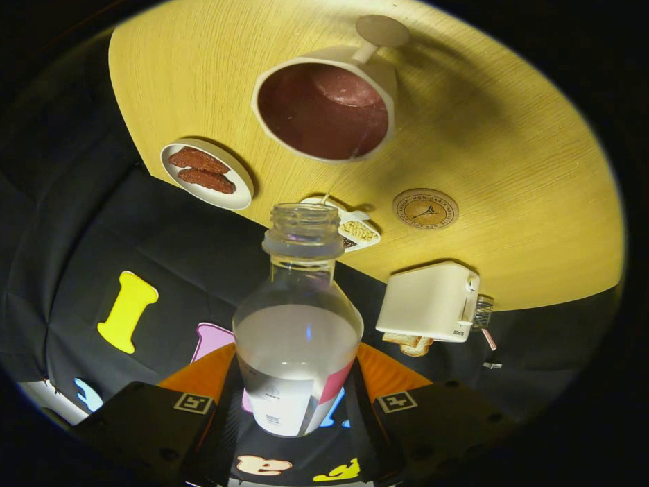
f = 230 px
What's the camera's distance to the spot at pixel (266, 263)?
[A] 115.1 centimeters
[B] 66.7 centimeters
B
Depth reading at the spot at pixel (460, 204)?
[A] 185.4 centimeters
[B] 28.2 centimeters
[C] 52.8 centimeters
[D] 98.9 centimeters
B
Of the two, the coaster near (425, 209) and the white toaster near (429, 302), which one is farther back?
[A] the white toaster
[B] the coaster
A
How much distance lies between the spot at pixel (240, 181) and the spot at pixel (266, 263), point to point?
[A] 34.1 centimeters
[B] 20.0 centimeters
A
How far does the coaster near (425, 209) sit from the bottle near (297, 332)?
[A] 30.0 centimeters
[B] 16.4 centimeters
A
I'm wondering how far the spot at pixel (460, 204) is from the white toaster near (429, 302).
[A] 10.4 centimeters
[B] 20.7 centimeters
B
